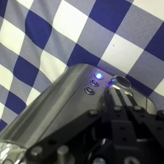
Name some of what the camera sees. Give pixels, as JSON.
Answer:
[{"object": "knob", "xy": [123, 81]}]

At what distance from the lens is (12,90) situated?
340 millimetres

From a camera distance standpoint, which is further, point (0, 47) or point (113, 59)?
point (0, 47)

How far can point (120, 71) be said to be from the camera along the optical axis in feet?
0.820

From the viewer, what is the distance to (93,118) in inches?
4.46

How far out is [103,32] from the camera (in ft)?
0.775

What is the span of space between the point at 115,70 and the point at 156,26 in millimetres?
81

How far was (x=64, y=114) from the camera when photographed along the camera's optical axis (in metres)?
0.147

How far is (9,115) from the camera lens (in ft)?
1.216

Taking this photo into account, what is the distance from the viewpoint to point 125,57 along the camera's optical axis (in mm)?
239

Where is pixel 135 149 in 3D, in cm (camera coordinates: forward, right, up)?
(7.9, 2.5, -3.2)

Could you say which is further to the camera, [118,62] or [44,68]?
[44,68]

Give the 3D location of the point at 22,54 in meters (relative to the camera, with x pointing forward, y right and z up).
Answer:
(0.299, -0.105, 0.048)

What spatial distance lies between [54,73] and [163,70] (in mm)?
171

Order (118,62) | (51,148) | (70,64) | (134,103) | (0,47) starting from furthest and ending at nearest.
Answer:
(0,47), (70,64), (118,62), (134,103), (51,148)

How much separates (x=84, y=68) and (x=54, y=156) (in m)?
0.149

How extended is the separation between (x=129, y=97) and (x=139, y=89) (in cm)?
10.4

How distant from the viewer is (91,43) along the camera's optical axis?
24.8cm
